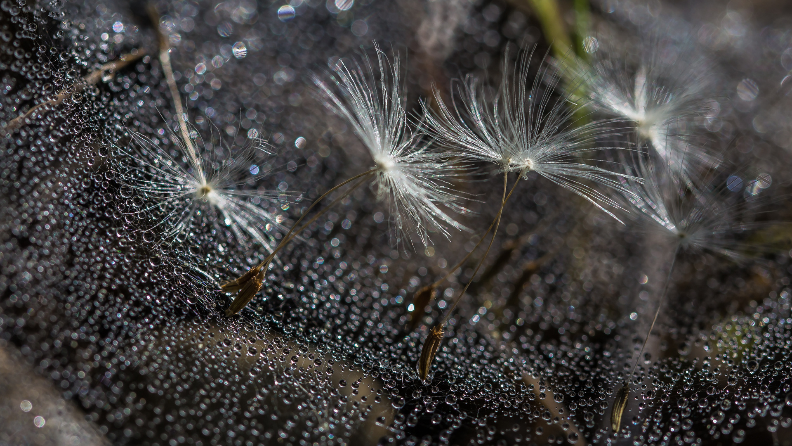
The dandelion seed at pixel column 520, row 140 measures 1.3 centimetres across.
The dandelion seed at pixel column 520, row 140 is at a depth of 3.5 centimetres.
